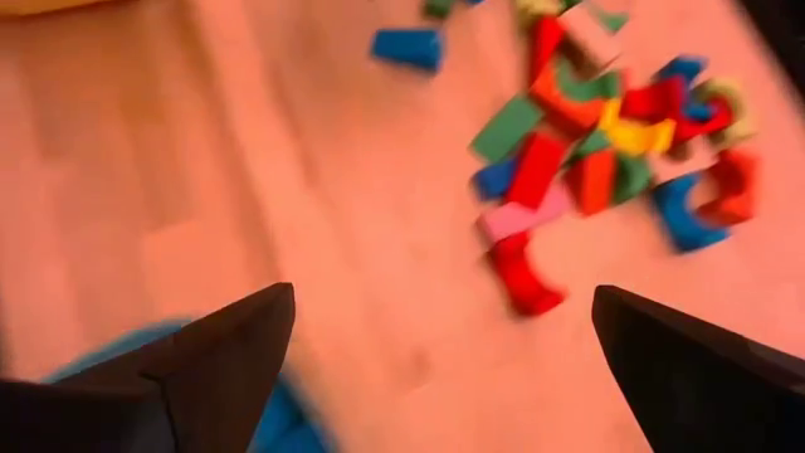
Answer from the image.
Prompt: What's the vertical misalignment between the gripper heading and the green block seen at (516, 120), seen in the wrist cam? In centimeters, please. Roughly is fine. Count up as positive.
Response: 2

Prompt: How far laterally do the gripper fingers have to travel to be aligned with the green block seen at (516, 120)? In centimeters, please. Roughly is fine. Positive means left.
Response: -8

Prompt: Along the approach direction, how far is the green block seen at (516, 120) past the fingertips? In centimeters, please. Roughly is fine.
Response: 26

